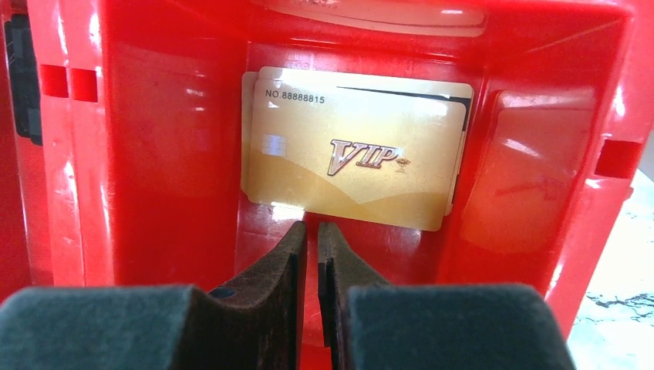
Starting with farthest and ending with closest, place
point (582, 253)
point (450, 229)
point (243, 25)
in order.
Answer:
point (450, 229)
point (243, 25)
point (582, 253)

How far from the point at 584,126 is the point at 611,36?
0.017m

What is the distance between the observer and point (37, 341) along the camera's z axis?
3.0 cm

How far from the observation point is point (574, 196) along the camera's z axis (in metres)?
0.069

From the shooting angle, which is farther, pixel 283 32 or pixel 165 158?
pixel 283 32

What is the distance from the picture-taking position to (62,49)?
7.3 cm

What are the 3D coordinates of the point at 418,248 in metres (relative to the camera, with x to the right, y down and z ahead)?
(0.040, 0.028, 0.151)

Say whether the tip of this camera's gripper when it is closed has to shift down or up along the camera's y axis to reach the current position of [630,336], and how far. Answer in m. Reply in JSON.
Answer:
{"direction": "down", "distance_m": 0.049}

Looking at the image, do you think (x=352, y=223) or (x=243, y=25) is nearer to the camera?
(x=243, y=25)

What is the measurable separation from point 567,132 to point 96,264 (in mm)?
118

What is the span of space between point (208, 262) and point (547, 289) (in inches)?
4.62

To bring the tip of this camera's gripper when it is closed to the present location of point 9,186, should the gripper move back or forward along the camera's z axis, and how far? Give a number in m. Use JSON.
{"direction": "forward", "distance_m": 0.020}

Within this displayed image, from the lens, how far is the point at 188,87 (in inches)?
4.03

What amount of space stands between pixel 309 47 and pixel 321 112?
26 mm

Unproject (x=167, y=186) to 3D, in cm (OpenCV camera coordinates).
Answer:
(-4.9, 0.0, 10.2)

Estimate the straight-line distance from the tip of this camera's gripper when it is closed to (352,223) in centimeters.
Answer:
1.8

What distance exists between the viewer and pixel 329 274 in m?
0.092

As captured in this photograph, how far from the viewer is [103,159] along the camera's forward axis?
7.7 cm

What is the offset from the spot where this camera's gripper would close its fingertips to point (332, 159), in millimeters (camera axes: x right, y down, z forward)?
(8, -30, -6)

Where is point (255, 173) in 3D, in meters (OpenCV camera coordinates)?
(-0.033, -0.006, 0.150)

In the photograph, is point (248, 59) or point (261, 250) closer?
point (248, 59)

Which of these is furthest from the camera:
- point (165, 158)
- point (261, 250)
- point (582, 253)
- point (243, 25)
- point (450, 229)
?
point (261, 250)

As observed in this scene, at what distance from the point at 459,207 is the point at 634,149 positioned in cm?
7.6

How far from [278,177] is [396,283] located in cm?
7.4

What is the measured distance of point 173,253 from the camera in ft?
0.365

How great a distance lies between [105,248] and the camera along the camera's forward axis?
0.083 m

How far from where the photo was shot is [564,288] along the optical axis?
0.073m
